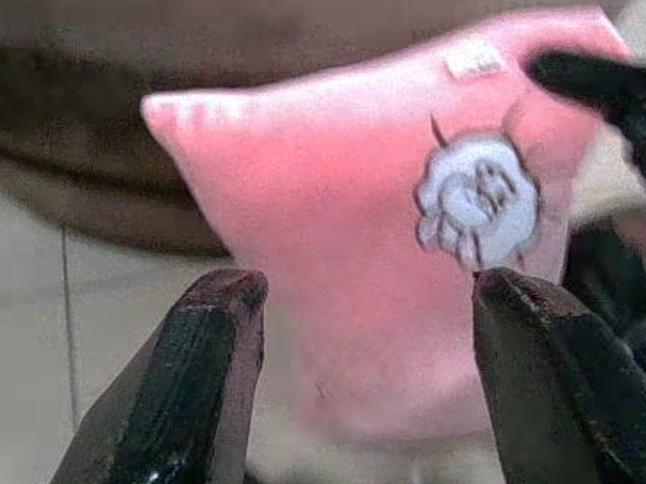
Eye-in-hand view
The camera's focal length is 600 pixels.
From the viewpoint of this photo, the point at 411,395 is 17.3 in away.
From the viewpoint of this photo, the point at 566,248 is 16.4 in away.
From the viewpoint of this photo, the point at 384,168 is 14.2 in away.
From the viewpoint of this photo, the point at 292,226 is 14.5 in away.
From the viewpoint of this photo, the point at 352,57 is 14.9 in away.
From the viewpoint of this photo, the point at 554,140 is 14.6 in away.
